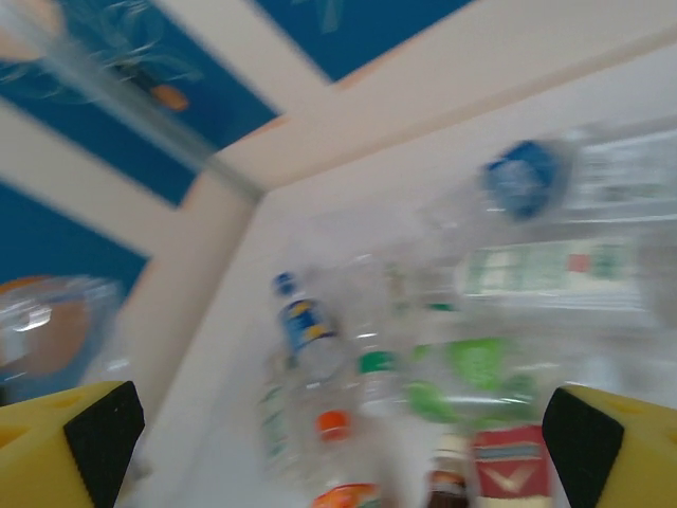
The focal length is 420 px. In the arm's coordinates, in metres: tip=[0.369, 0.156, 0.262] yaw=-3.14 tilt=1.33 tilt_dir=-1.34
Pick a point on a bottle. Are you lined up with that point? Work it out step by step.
Bottle: at (318, 349)
Going straight down, the gripper lands: below the image
Offset right in the image ≈ -0.206 m
Offset up in the image ≈ 0.183 m
Image right, in the arm's axes = (cos(yaw), sin(yaw)) = (cos(-3.14), sin(-3.14)) = (-1.000, -0.002)
Image up, in the arm's axes = (-sin(yaw), cos(yaw)) = (0.002, -1.000)
Move = offset right × image right + offset up × image up = -0.206 × (-1.000, -0.002) + 0.183 × (0.002, -1.000) = (0.206, -0.183) m
New position = tip + move = (0.369, 0.156) + (0.206, -0.183) = (0.575, -0.027) m
Length of the move = √(0.206² + (-0.183)²) = 0.276 m
Lined up (within 0.02 m)? 0.276 ≥ 0.02, so no
